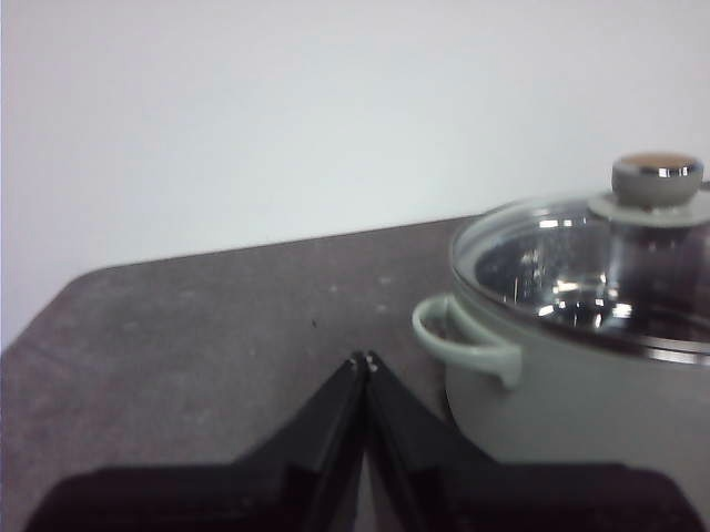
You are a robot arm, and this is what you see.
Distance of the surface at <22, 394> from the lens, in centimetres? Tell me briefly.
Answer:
The range from the camera to the surface at <22, 394> is 47 centimetres.
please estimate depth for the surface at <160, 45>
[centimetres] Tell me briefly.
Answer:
The surface at <160, 45> appears at a camera distance of 67 centimetres.
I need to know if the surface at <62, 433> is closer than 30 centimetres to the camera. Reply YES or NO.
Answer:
NO
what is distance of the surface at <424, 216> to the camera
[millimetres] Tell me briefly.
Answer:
The distance between the lens and the surface at <424, 216> is 835 millimetres.
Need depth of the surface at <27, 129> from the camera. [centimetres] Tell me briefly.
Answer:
The camera is separated from the surface at <27, 129> by 68 centimetres.
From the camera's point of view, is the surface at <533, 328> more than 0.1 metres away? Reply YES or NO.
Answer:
YES
